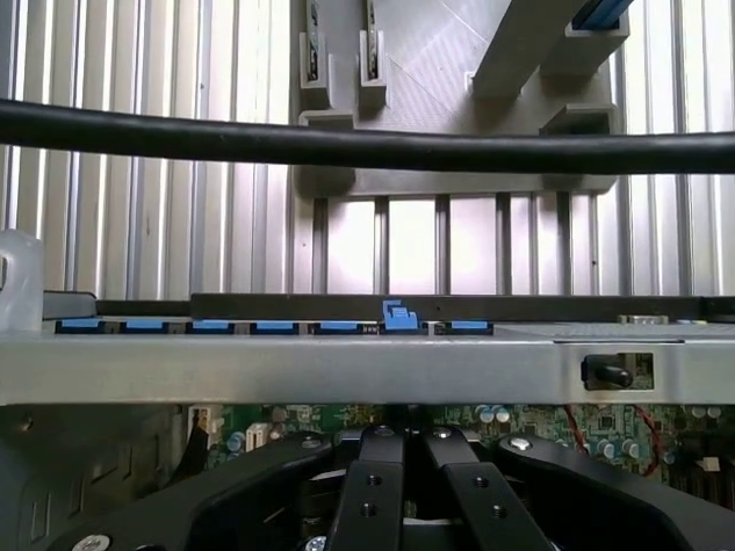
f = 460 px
(1) closer one? pixel (497,269) / pixel (606,340)
Solution: pixel (606,340)
(2) closer one? pixel (470,478) / pixel (164,203)
Solution: pixel (470,478)
(3) what is distance of pixel (103,42) to the camera
Solution: Somewhere near 0.303 m.
(4) Tell me the distance between pixel (497,269) and pixel (413,255).
Solution: The distance is about 0.055 m.
